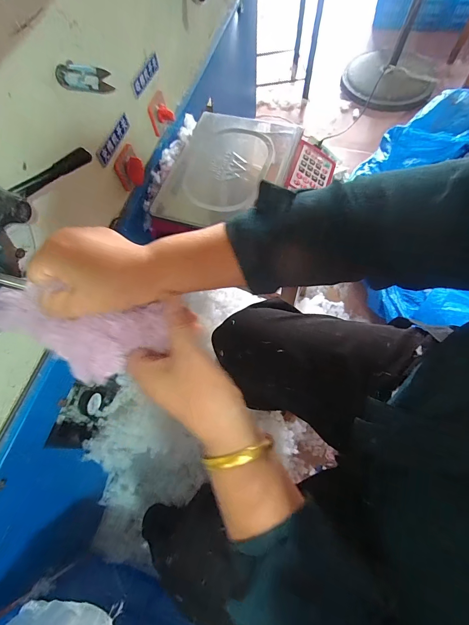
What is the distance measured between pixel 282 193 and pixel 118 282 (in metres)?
0.164

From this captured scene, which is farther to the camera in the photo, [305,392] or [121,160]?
[121,160]

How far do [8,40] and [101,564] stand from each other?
945mm

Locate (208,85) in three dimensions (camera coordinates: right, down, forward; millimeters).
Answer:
(-103, -904, 1247)

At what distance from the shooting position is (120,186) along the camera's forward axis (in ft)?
1.824

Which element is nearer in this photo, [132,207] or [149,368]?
[149,368]

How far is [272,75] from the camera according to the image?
1588 mm

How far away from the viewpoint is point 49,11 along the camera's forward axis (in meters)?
0.362

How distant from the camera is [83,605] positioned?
0.430m

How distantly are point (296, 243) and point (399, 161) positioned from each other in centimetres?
114.7

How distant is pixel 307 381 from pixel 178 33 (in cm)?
74.0

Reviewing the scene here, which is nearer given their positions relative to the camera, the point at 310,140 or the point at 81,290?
the point at 81,290

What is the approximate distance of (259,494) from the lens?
244 mm

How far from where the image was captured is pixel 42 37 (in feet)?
1.192

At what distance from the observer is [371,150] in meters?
1.332

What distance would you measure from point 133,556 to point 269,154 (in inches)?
38.53

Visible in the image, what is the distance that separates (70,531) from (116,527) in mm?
113

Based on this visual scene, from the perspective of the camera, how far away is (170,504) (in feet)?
2.266

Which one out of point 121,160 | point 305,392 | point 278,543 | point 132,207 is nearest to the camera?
point 278,543

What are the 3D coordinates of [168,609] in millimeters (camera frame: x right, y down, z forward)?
(-141, 629, 666)

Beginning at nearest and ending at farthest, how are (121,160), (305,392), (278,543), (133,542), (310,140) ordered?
(278,543) < (305,392) < (121,160) < (133,542) < (310,140)

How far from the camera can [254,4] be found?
0.940 metres

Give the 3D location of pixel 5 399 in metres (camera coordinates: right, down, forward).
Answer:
(-0.318, 0.120, 0.436)
